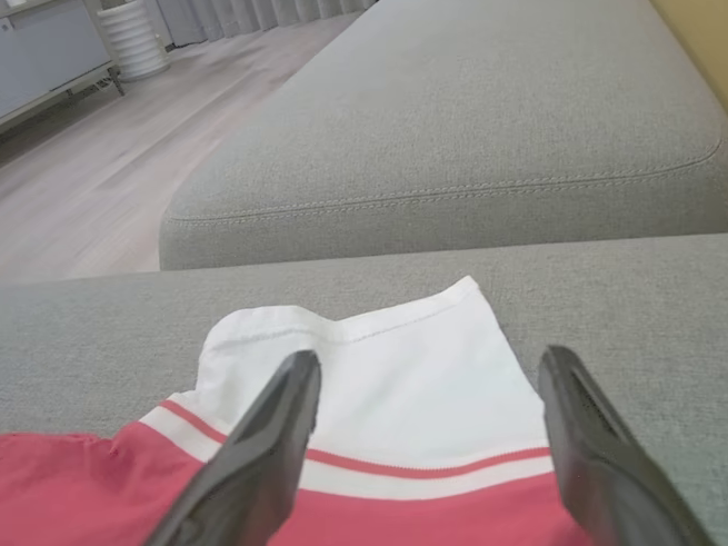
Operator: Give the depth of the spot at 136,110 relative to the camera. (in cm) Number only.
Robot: 265.1
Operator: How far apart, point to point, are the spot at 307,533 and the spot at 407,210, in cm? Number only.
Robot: 33.5
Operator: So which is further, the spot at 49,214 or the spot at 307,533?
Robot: spot at 49,214
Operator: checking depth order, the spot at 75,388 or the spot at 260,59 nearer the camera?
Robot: spot at 75,388
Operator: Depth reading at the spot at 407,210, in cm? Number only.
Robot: 46.3
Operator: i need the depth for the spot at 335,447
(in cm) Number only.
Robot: 18.5
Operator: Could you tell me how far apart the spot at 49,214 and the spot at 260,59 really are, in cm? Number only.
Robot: 157.9
